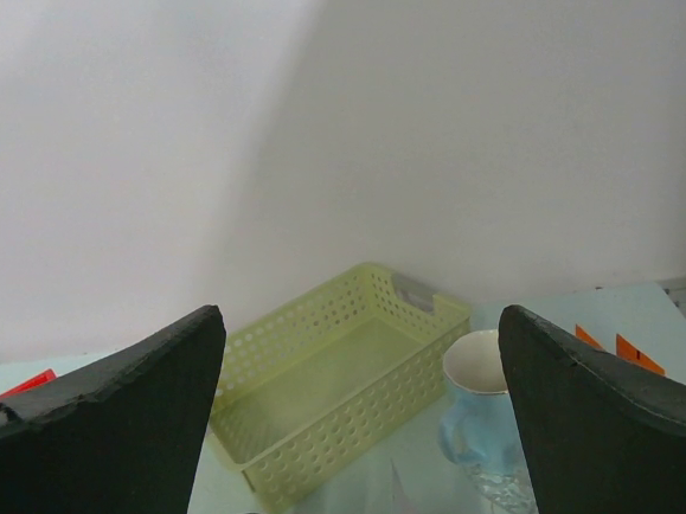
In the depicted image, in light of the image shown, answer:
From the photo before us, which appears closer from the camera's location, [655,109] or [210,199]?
[655,109]

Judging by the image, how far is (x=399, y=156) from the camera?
63.8cm

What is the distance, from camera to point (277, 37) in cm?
59.5

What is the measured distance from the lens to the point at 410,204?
66.4cm

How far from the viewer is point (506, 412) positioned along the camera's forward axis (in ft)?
1.275

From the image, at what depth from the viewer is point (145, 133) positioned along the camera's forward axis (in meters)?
0.672

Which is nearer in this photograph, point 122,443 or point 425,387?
point 122,443

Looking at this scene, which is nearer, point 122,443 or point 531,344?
point 122,443

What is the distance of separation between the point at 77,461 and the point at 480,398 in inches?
13.95

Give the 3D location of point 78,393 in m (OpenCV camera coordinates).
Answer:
(-0.043, 0.022, 0.084)

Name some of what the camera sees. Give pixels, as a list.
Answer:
- pale cup (476, 386)
- pale yellow mesh basket (328, 362)

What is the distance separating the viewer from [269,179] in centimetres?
67.6

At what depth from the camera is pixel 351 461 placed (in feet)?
1.651

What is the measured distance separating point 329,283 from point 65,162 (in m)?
0.399

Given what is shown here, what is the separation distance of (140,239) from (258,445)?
14.19 inches

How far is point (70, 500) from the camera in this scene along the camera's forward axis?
0.074 m

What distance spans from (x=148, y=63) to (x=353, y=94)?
0.255m

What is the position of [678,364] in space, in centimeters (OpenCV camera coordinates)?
(34.8, 11.1, 51.2)
